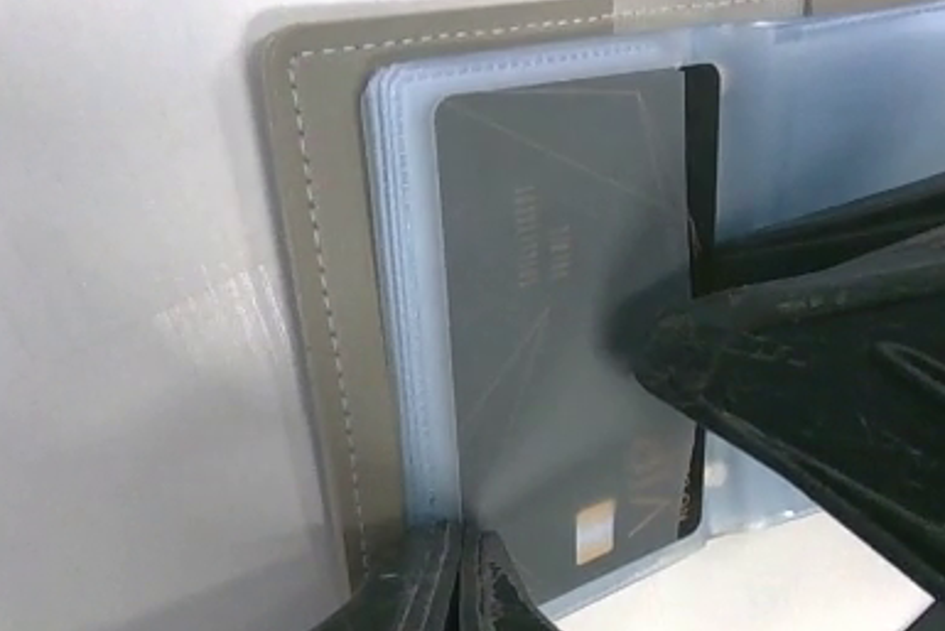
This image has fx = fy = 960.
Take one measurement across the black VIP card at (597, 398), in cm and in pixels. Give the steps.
Physical size ≈ 8.6 cm
Edges: (575, 81), (609, 571)
Size in the image = √((609 - 575)² + (571 - 81)²) = 491 px
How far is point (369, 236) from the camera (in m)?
0.133
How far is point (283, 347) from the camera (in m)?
0.131
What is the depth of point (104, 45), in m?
0.109
